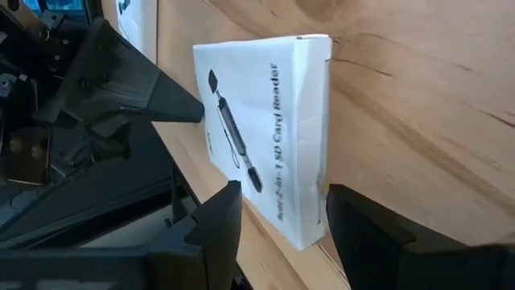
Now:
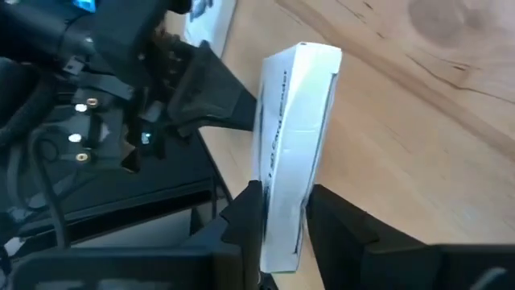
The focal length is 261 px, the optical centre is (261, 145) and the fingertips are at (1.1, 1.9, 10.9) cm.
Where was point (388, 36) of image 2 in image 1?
[279, 14]
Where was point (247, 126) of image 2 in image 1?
[179, 117]
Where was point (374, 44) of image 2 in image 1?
[270, 23]
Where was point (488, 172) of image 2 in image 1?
[370, 138]
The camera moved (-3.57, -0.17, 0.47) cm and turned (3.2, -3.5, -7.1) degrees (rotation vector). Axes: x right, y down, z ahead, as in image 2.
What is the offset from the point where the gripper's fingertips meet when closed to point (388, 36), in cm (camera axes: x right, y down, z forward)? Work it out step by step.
Same point in image 1: (279, 14)
Lens distortion: small
With the camera's turn undone = (279, 14) rotated by (-3.2, 3.5, 7.1) degrees = (309, 35)
Shift in x = 309 - 388 = -79 px
Pixels from centre = 309 - 261 = 48 px
Depth = (focal length * move right - pixels from centre * move ahead) / shift = (261 * (-3.57) - 48 * 0.47) / (-79) = (-931.77 - 22.56) / (-79) = -954.33 / (-79) = 12.1 cm
Right of the camera = (x - centre x) * depth / focal length = (388 - 261) * 12.1 / 261 = 5.9 cm
Down from the camera = (y - centre y) * depth / focal length = (36 - 145) * 12.1 / 261 = -5.1 cm
From the fingertips = (right, down, depth) - fingertips = (5.9, -5.1, 12.1) - (1.1, 1.9, 10.9) = (4.8, -7.0, 1.2) cm
Between the fingers? no
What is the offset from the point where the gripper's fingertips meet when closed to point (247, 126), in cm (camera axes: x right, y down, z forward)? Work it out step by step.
Same point in image 1: (179, 117)
Lens distortion: small
With the camera's turn undone = (179, 117) rotated by (-3.2, 3.5, 7.1) degrees = (200, 123)
Shift in x = 200 - 247 = -47 px
Pixels from centre = 200 - 261 = -61 px
Depth = (focal length * move right - pixels from centre * move ahead) / shift = (261 * (-3.57) - (-61) * 0.47) / (-47) = (-931.77 - (-28.67)) / (-47) = -903.1 / (-47) = 19.2 cm
Right of the camera = (x - centre x) * depth / focal length = (247 - 261) * 19.2 / 261 = -1.0 cm
Down from the camera = (y - centre y) * depth / focal length = (126 - 145) * 19.2 / 261 = -1.4 cm
From the fingertips = (right, down, depth) - fingertips = (-1.0, -1.4, 19.2) - (1.1, 1.9, 10.9) = (-2.1, -3.3, 8.3) cm
Between the fingers? no
